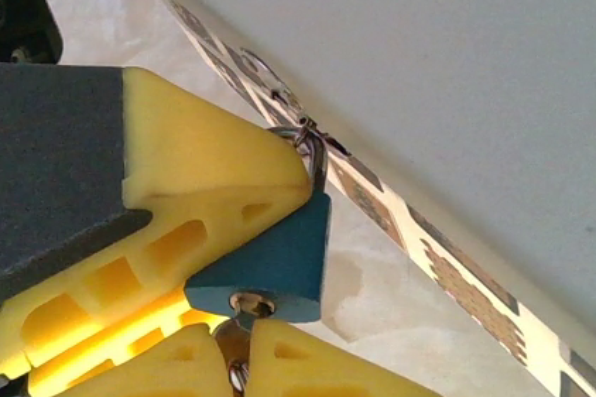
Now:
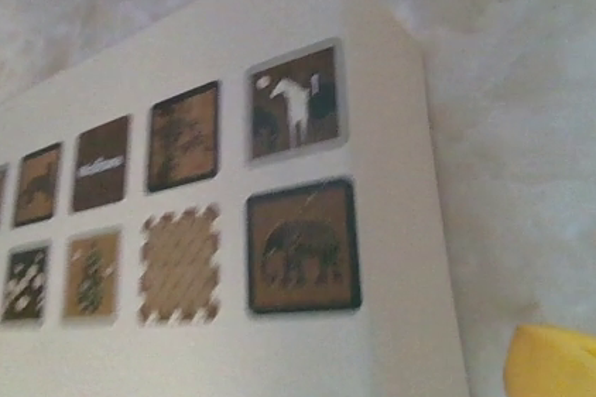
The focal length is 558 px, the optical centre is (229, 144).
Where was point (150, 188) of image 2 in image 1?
out of view
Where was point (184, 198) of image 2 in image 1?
out of view
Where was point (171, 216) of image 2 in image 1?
out of view
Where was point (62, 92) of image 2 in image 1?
out of view
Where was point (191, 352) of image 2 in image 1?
out of view
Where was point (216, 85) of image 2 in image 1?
out of view
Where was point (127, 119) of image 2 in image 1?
out of view
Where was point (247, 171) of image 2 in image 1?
out of view
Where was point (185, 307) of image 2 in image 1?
out of view
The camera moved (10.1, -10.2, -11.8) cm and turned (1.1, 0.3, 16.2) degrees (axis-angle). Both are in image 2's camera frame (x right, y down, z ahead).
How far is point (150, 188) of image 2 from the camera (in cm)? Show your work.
Match in image 1: out of view, so can't triangulate
Depth ≈ 21.9 cm
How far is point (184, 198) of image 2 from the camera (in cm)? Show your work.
Match in image 1: out of view, so can't triangulate
Depth ≈ 20.5 cm
